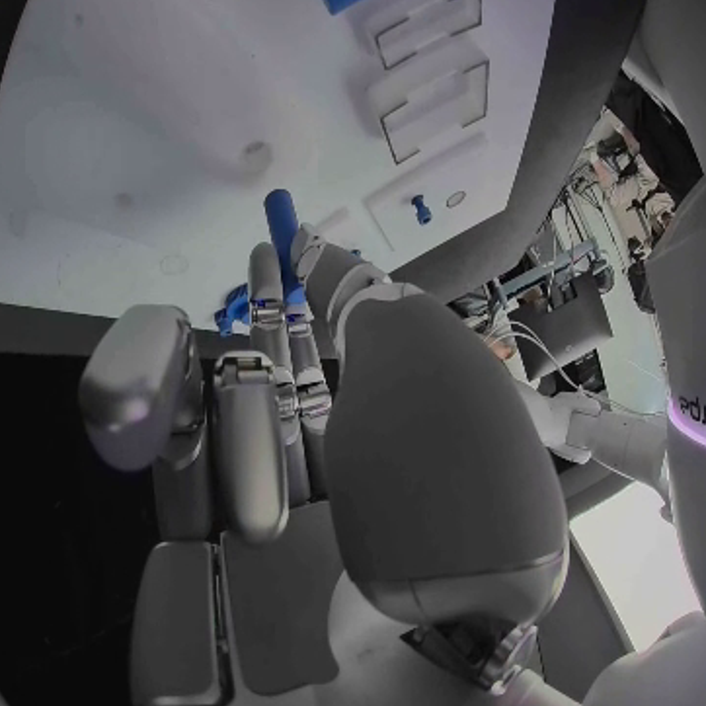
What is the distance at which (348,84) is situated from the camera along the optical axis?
0.110 m

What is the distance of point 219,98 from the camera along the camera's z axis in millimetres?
90

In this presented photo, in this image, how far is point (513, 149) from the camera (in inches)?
7.69

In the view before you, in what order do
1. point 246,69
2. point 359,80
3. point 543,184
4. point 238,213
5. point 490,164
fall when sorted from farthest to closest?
point 543,184 > point 490,164 > point 238,213 > point 359,80 > point 246,69

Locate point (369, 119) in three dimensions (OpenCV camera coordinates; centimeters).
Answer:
(1.0, -11.4, 13.5)

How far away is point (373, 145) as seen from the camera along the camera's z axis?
0.507 ft

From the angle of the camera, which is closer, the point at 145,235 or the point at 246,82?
the point at 246,82

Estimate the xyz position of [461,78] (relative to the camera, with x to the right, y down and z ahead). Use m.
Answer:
(0.058, -0.118, 0.104)

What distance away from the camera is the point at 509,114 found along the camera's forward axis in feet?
0.507

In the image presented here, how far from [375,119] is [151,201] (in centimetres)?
14.0

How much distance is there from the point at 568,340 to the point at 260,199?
1.546 m

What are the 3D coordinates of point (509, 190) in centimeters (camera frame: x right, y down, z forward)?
(19.3, -15.9, 26.4)

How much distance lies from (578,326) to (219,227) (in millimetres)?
1607

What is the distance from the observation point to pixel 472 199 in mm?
253

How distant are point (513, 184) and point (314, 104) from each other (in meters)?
0.273

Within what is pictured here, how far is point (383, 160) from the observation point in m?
0.170

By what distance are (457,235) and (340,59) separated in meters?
0.273

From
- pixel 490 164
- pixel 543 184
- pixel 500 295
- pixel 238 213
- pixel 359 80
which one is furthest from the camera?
pixel 500 295

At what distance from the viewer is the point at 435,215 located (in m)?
0.256

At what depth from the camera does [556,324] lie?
115.0 cm

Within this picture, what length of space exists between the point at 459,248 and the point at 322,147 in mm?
312

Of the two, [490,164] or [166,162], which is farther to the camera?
[490,164]

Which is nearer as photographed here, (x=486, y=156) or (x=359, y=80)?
(x=359, y=80)
